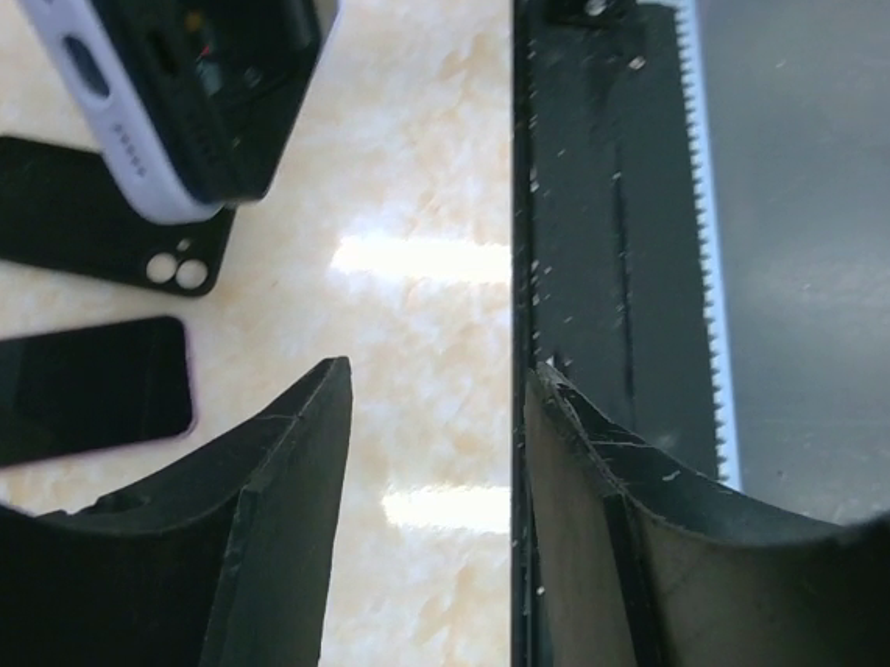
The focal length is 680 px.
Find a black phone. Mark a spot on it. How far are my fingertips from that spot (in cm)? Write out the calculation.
Where the fingertips would meet: pixel (431, 381), depth: about 14.9 cm
Black phone: pixel (19, 401), depth: about 36.1 cm
Forward = object depth - fingertip depth = 36.1 - 14.9 = 21.2 cm
Right of the fingertips: about -22.2 cm
Down from the fingertips: about 3.9 cm
Total distance = sqrt(forward^2 + right^2 + down^2) = sqrt(21.2^2 + (-22.2)^2 + 3.9^2) = 30.9 cm
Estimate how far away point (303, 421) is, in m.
0.105
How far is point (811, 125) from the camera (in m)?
0.490
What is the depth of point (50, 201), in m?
0.395
